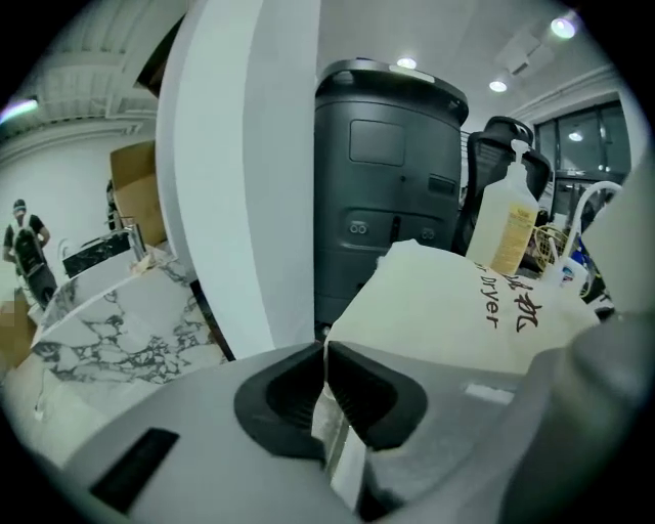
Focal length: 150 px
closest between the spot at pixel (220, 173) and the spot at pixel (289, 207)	the spot at pixel (220, 173)
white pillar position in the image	(246, 174)
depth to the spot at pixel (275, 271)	285 mm
